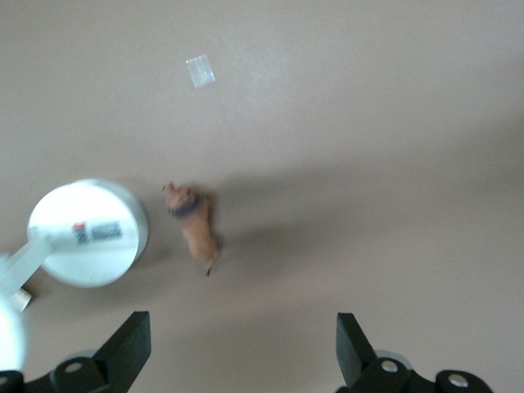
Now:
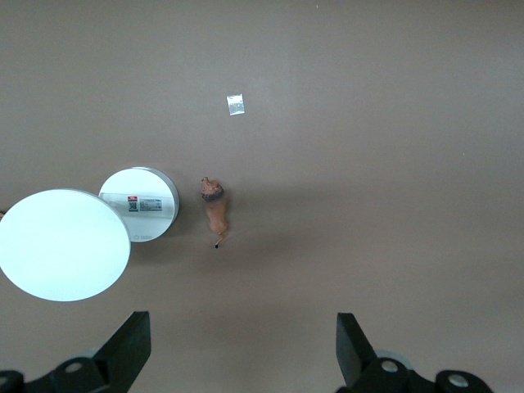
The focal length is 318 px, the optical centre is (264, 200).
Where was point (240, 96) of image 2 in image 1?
[204, 58]
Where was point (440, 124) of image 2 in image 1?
[501, 52]
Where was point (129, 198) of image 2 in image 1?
[75, 227]
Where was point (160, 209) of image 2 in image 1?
[119, 235]
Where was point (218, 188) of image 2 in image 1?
[189, 197]
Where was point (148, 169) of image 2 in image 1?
[95, 181]
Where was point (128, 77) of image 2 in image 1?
[41, 55]
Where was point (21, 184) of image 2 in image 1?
out of view
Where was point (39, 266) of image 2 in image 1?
out of view
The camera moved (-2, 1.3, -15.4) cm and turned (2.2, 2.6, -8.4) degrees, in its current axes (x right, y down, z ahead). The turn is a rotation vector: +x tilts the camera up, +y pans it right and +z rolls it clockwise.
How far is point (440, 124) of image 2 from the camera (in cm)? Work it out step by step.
In image 1: (501, 52)
Lens distortion: small
Corrected for the turn = (501, 52) rotated by (-2.2, -2.6, 8.4) degrees = (493, 104)
Shift in x = 493 - 440 = 53 px
Pixels from centre = 493 - 264 = 229 px
Depth = (focal length × move right - pixels from centre × move ahead) / shift = (318 × (-2) - 229 × (-15.4)) / 53 = (-636 - (-3526.6)) / 53 = 2890.6 / 53 = 54.5 cm
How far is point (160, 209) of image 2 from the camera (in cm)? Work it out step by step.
In image 1: (119, 235)
Lens distortion: small
Corrected for the turn = (119, 235) rotated by (-2.2, -2.6, 8.4) degrees = (96, 225)
Shift in x = 96 - 160 = -64 px
Pixels from centre = 96 - 264 = -168 px
Depth = (focal length × move right - pixels from centre × move ahead) / shift = (318 × (-2) - (-168) × (-15.4)) / (-64) = (-636 - 2587.2) / (-64) = -3223.2 / (-64) = 50.4 cm
